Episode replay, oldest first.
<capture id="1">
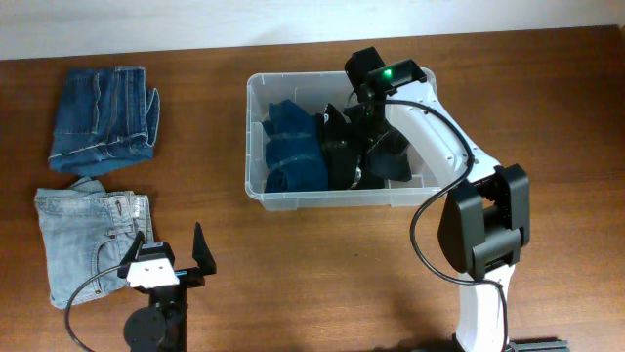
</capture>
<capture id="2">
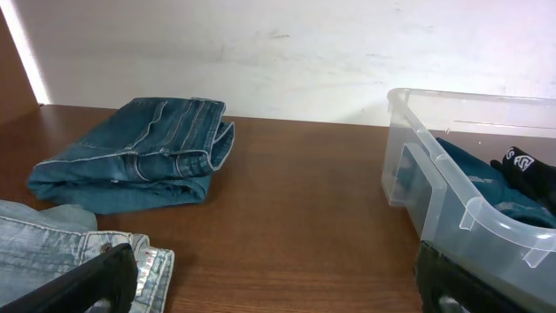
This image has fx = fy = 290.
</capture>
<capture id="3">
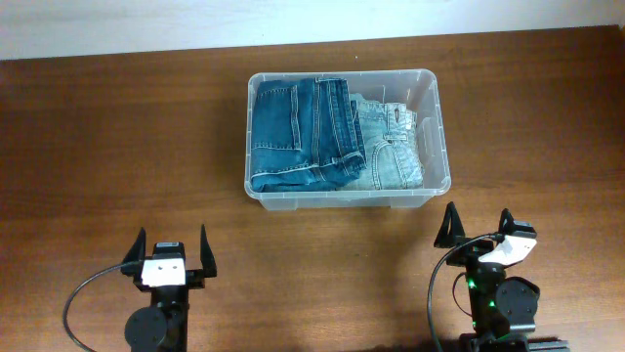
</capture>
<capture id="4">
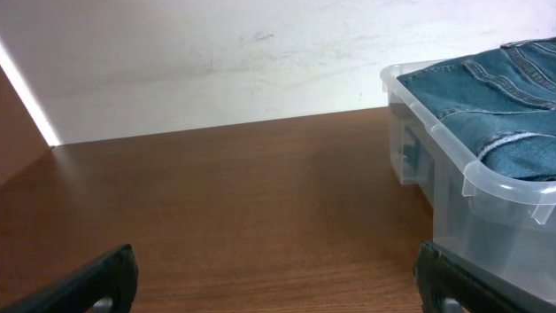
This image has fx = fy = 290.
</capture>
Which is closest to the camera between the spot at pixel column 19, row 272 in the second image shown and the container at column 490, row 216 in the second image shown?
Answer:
the container at column 490, row 216 in the second image shown
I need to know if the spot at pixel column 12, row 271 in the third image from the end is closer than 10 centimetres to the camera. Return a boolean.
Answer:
false
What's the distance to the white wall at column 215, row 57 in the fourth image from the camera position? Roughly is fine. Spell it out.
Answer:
fifty-seven centimetres
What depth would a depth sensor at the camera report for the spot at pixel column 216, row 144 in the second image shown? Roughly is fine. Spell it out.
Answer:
forty-one centimetres
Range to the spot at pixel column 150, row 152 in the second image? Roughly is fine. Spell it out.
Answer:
thirty-five centimetres
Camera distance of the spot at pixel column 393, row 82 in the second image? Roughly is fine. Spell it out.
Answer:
fifty-seven centimetres
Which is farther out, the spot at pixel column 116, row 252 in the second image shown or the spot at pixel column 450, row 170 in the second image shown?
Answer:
the spot at pixel column 450, row 170 in the second image shown
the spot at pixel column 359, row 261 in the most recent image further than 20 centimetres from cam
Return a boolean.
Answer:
true
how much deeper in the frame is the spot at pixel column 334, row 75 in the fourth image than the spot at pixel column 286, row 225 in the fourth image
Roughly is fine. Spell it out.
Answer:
twenty-three centimetres
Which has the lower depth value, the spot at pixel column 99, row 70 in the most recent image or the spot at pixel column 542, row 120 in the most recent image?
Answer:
the spot at pixel column 542, row 120 in the most recent image
